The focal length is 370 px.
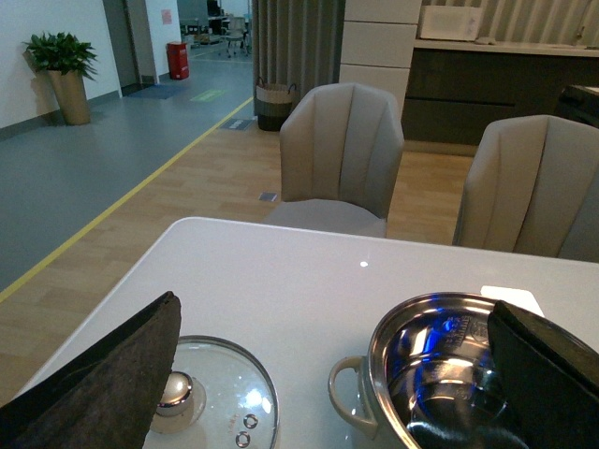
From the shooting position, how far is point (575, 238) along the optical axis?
1.122 meters

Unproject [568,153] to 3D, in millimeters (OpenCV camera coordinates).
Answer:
(782, -220, 1071)

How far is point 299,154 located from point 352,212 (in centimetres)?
31.6

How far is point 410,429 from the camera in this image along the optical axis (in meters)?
0.396

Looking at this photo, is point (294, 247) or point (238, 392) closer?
point (238, 392)

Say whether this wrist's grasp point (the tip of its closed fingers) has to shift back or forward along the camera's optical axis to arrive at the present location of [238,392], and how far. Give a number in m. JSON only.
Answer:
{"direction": "forward", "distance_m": 0.361}

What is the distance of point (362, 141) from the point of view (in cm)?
145.3

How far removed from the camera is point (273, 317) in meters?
0.599

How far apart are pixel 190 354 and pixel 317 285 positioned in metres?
0.253

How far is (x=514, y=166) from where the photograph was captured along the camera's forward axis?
3.639 feet

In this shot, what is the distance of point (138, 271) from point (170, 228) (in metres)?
0.152

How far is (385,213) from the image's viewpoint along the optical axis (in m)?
1.476

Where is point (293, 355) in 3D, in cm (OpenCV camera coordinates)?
(-0.7, 18.1, 53.5)

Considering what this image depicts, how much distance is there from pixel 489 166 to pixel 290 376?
888mm

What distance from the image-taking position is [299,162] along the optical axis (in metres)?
1.509

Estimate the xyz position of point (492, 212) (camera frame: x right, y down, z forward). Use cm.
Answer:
(60.2, -5.3, 115.3)

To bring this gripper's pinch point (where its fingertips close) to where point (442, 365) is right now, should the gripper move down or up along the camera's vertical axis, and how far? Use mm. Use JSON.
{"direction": "down", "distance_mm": 136}

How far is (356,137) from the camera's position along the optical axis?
1.464m

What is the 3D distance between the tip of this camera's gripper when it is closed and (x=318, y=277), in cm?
59.6

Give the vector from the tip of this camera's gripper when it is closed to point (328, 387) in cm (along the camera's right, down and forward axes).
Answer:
(1.9, 12.4, 24.1)

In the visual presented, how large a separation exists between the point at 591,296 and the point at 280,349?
56.9 centimetres

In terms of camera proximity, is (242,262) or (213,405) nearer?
(213,405)

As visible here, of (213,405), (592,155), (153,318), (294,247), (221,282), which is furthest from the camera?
(592,155)

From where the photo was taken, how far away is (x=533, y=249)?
120.9 cm

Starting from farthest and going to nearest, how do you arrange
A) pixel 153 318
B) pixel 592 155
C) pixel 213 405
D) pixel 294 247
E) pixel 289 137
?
pixel 289 137 > pixel 592 155 > pixel 294 247 > pixel 213 405 > pixel 153 318

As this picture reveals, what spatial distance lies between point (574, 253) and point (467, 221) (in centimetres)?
35.0

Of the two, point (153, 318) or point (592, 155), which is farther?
point (592, 155)
